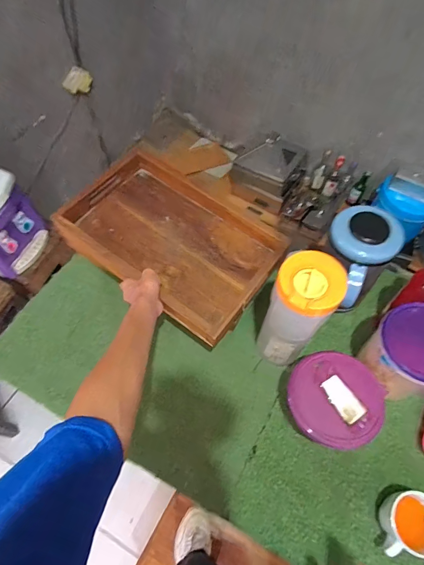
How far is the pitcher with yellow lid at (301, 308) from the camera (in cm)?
57.5
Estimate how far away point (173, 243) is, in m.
0.65
